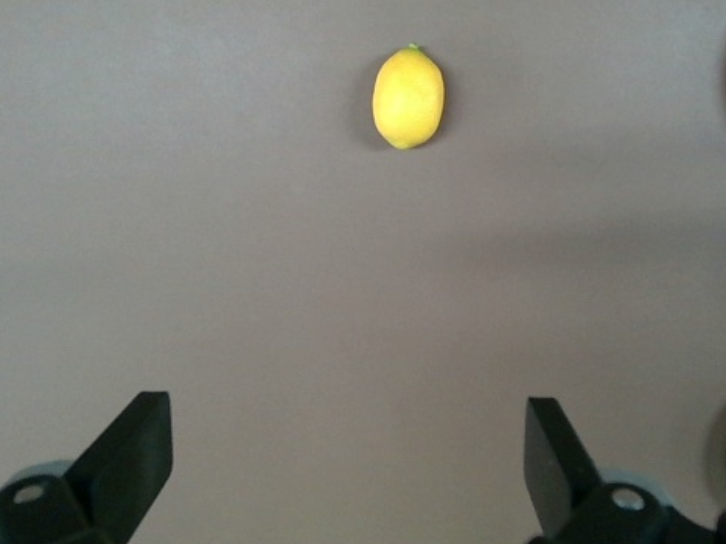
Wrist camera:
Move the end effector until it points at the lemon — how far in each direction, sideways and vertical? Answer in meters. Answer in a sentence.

It needs 0.030 metres right and 0.116 metres up.

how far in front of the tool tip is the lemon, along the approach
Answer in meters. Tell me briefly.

About 0.364 metres.

